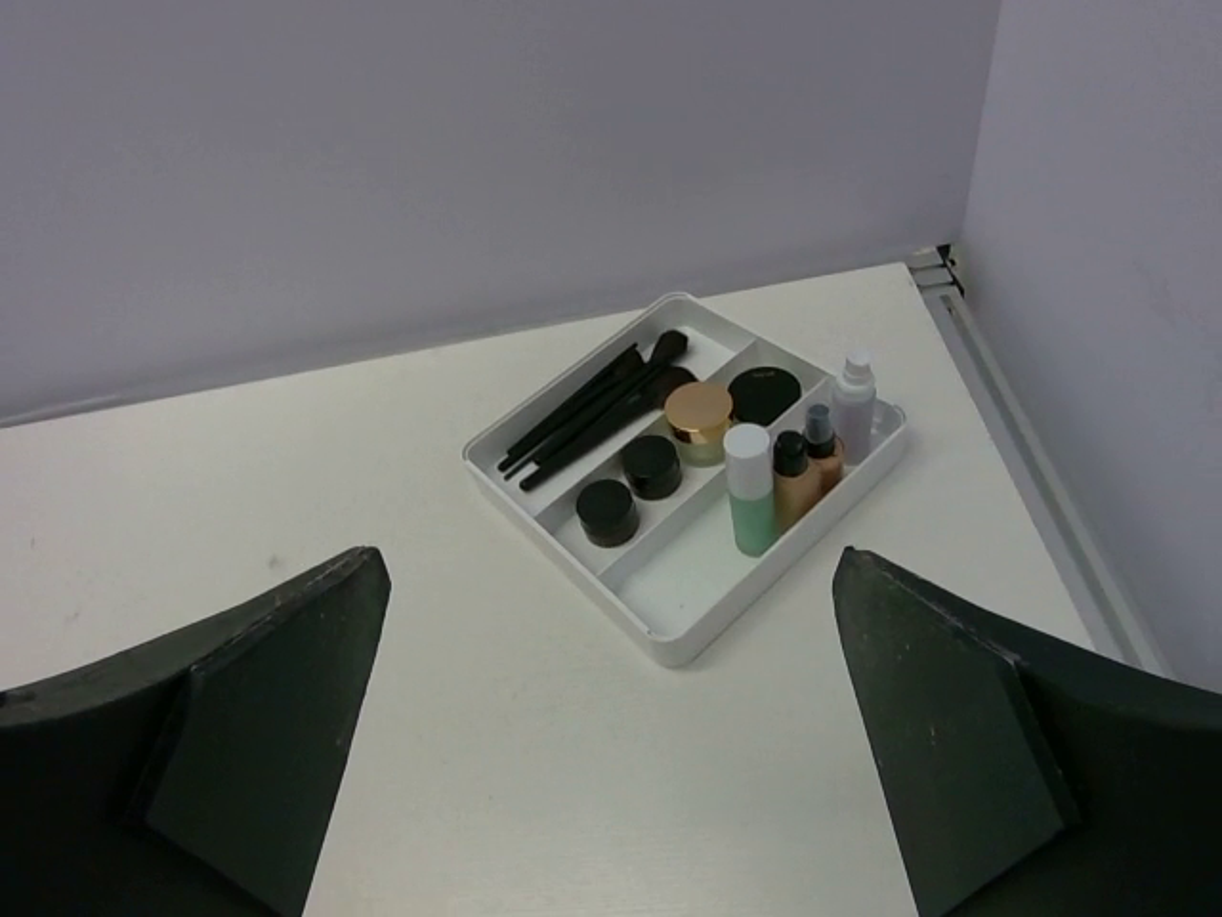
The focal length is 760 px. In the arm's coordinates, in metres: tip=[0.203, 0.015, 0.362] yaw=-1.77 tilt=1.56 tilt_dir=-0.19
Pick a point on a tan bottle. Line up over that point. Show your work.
Tan bottle: pixel (795, 476)
Where the gripper would land: (738, 903)
Error right in the picture: about 0.068 m
Error up in the picture: about 0.243 m
Picture right, in the arm's axes = (cos(yaw), sin(yaw)) = (cos(-1.77), sin(-1.77)) = (-0.198, -0.980)
Picture up, in the arm's axes = (-sin(yaw), cos(yaw)) = (0.980, -0.198)
Move = error right * picture right + error up * picture up = 0.068 * (-0.198, -0.980) + 0.243 * (0.980, -0.198) = (0.225, -0.115) m
Goal = tip + move = (0.203, 0.015) + (0.225, -0.115) = (0.428, -0.100) m
Length of the move = sqrt(0.225^2 + (-0.115)^2) = 0.253 m
Lined up to begin with (within 0.02 m)? 0.253 >= 0.02, so no
